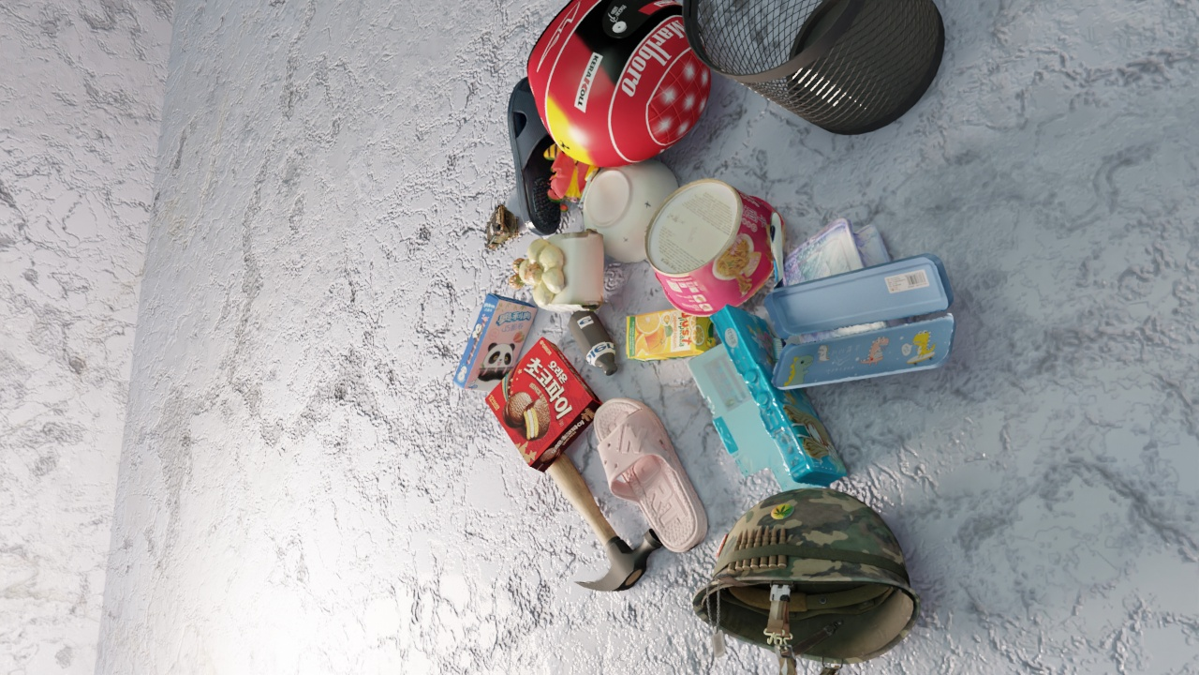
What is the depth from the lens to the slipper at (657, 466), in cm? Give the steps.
Opposite edges: (608, 400), (682, 552)
Physical span across the line of sight ≈ 22.3 cm
Span in pixels = √((682 − 608)² + (552 − 400)²) = 169 px
Focal length ≈ 860 px
Depth = focal length × physical span / span in pixels = 860 × 22.3 / 169 = 113.5 cm
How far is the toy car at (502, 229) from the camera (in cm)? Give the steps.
Opposite edges: (499, 204), (499, 247)
Physical span across the line of sight ≈ 7.2 cm
Span in pixels = 247 − 204 = 43 px
Depth = focal length × physical span / span in pixels = 860 × 7.2 / 43 = 144.0 cm
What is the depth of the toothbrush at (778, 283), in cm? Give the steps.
Opposite edges: (775, 210), (777, 353)
Physical span across the line of sight ≈ 16.8 cm
Span in pixels = √((777 − 775)² + (353 − 210)²) = 143 px
Depth = focal length × physical span / span in pixels = 860 × 16.8 / 143 = 101.0 cm
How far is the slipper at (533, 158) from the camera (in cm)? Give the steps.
Opposite edges: (522, 78), (544, 236)
Physical span across the line of sight ≈ 24.6 cm
Span in pixels = √((544 − 522)² + (236 − 78)²) = 160 px
Depth = focal length × physical span / span in pixels = 860 × 24.6 / 160 = 132.2 cm
